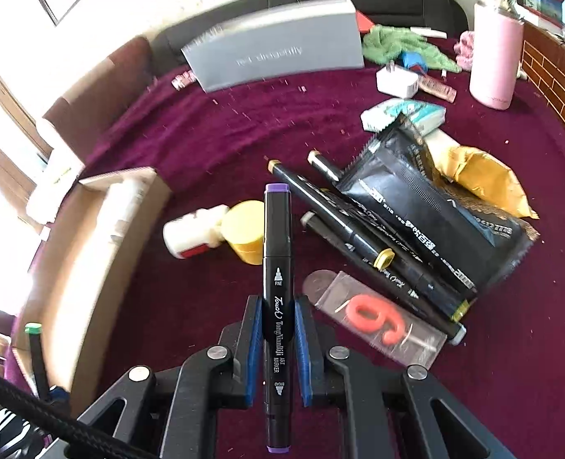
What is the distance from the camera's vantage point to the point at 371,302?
15.1 cm

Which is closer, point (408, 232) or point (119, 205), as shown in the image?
point (408, 232)

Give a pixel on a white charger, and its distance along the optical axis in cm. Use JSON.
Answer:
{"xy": [396, 81], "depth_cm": 25.2}

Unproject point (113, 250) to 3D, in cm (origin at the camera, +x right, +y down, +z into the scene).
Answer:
(-15.8, 1.8, 20.1)

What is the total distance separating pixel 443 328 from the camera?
0.125 metres

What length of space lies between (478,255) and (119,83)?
1.742m

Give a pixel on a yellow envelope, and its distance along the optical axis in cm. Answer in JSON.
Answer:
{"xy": [483, 176], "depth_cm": 12.5}

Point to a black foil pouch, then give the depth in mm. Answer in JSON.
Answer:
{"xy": [425, 201], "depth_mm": 132}

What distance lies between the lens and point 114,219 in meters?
0.240

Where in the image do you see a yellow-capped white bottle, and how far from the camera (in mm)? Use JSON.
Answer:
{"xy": [223, 234], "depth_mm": 183}

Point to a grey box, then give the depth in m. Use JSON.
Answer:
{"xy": [276, 56], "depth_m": 0.327}

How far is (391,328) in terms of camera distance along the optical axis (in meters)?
0.140

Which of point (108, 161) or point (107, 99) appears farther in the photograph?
point (107, 99)

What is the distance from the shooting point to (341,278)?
0.563 ft

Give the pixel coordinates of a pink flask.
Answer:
[494,48]

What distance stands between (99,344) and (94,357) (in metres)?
0.015

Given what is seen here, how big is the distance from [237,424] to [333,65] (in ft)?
1.455

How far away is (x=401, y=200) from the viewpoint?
14.2cm

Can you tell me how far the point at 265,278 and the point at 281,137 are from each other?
0.663 feet

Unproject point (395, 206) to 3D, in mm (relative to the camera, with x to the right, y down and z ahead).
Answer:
(69, -15, 146)

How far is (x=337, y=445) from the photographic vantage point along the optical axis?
11.3 cm

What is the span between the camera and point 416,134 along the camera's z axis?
138mm

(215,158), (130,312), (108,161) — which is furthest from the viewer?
(108,161)
